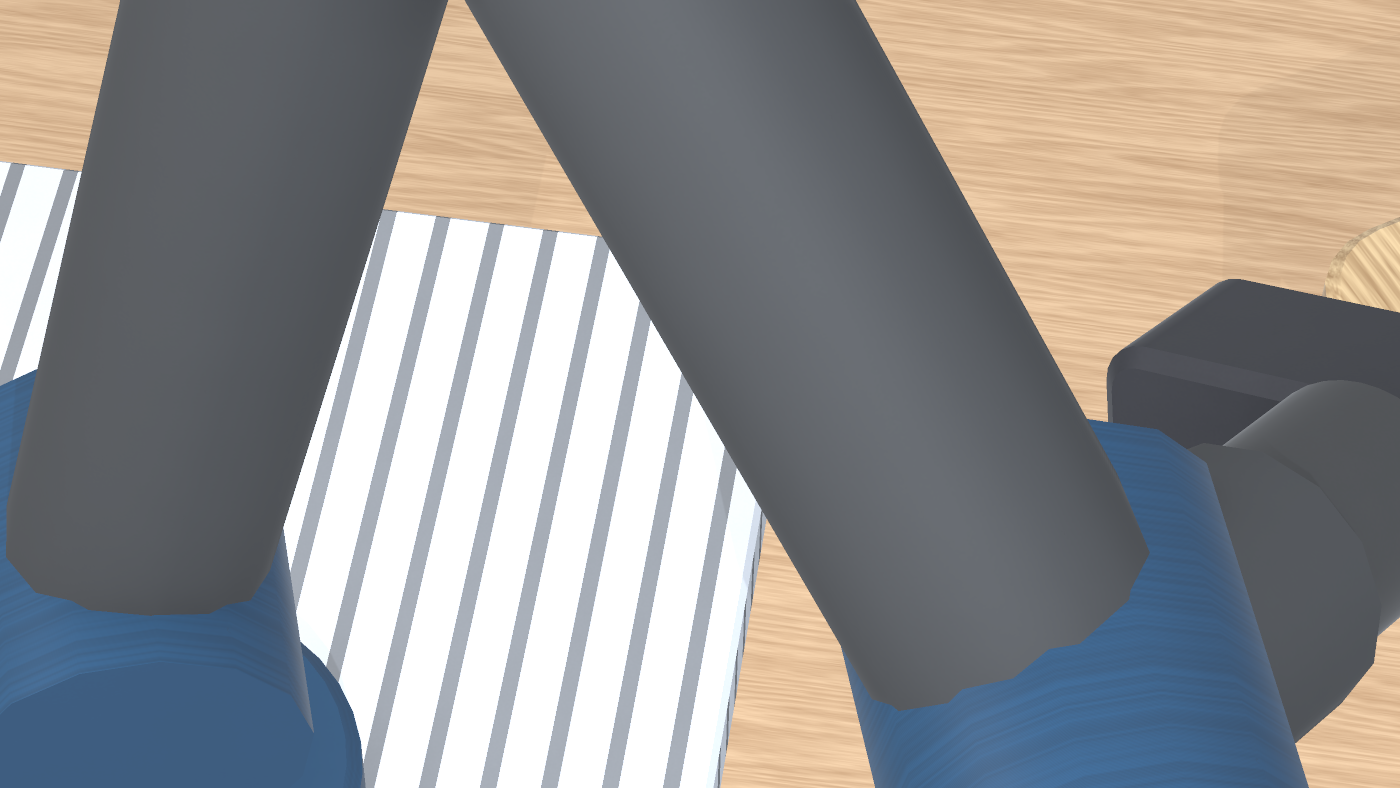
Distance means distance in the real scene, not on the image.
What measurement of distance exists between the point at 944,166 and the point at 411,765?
37.5 centimetres

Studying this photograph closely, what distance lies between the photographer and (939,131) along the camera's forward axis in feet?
8.09

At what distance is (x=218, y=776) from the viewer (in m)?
1.00

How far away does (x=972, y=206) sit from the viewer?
2.43 meters

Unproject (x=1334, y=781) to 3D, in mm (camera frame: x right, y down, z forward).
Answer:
(341, 208, 2197)

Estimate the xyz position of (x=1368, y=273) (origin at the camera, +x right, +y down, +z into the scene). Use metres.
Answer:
(0.298, -0.054, 1.818)

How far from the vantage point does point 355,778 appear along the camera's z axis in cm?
107.9

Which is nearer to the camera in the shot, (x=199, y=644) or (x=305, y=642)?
(x=199, y=644)

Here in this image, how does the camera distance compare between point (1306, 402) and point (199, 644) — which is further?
point (199, 644)

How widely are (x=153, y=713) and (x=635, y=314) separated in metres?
0.28

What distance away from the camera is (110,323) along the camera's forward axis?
35.23 inches

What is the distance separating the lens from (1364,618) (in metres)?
0.86

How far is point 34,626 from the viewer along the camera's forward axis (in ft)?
3.18

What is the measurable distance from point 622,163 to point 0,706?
0.27 meters

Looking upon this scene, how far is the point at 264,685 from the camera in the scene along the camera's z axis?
38.33 inches

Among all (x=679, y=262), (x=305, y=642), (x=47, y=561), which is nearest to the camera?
(x=679, y=262)

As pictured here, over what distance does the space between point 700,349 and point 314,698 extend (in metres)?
0.33

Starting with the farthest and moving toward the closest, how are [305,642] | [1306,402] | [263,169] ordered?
[305,642] > [1306,402] > [263,169]

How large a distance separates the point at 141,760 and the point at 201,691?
0.03 metres

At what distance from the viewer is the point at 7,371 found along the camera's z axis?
3.931 feet

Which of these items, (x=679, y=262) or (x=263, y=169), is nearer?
(x=679, y=262)

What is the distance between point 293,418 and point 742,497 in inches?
10.64

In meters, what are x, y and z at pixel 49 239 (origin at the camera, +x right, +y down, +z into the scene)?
(-0.196, -0.046, 1.228)
